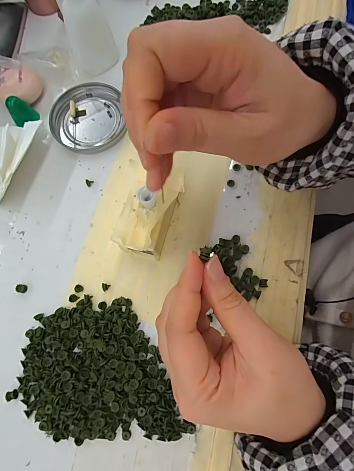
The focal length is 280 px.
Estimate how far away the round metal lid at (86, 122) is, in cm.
28.6
